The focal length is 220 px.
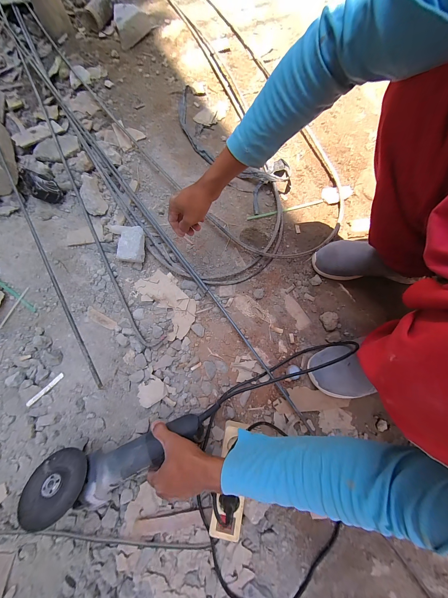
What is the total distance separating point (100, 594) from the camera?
39.1 cm

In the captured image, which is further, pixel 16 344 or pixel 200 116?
pixel 200 116

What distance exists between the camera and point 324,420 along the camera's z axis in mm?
493

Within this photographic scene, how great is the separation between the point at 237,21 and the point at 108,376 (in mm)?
1469

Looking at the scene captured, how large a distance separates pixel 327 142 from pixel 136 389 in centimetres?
91.4

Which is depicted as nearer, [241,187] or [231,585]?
[231,585]

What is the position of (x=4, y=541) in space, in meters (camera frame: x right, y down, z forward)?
(-0.393, 0.432, 0.399)

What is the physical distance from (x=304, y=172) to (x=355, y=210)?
195 mm

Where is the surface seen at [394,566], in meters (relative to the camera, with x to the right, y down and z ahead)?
(0.311, 0.484, 0.422)

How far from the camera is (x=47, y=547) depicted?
405mm

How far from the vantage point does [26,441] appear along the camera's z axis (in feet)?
1.46

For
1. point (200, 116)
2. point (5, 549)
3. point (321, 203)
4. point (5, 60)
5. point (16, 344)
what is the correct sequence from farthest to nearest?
point (5, 60)
point (200, 116)
point (321, 203)
point (16, 344)
point (5, 549)

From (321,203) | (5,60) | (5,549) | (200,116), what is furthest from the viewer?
(5,60)

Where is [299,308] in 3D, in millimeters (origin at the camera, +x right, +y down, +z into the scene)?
(190, 20, 554)

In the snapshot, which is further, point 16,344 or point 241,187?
point 241,187

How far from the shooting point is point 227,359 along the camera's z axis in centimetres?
53.0

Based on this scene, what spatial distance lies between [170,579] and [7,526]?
0.31 meters

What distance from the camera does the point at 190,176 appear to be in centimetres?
66.8

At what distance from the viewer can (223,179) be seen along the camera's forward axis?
1.267 feet

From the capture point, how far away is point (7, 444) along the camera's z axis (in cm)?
44.2

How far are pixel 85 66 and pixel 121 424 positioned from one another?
1.31 m

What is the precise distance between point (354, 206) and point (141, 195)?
0.64 m

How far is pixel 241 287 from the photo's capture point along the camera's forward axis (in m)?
0.57
